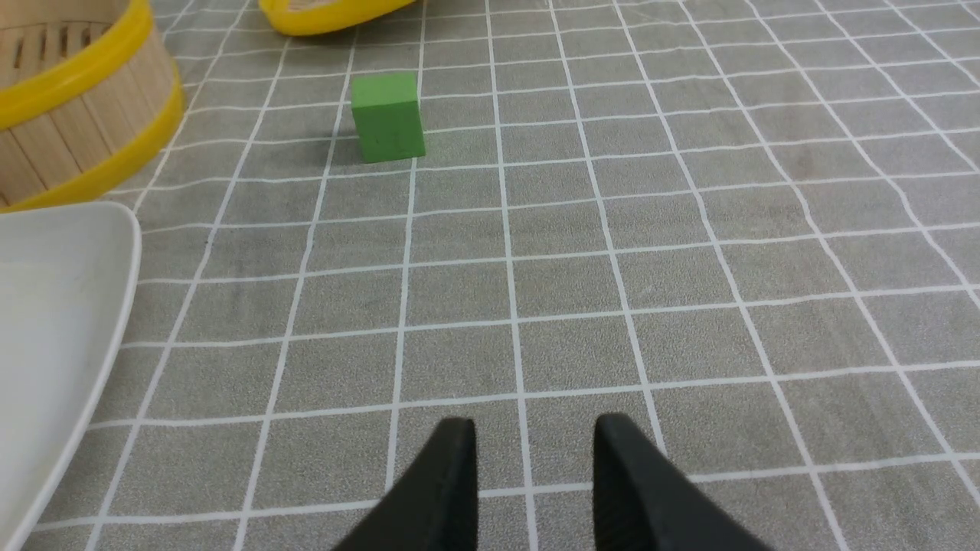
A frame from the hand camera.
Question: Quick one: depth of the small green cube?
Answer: 353 millimeters.

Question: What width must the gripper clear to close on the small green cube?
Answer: 33 millimeters.

